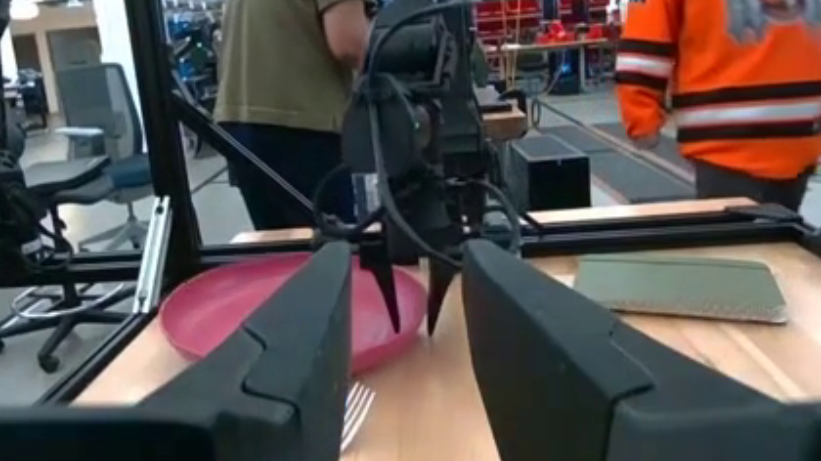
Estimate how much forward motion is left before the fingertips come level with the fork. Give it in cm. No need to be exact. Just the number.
30
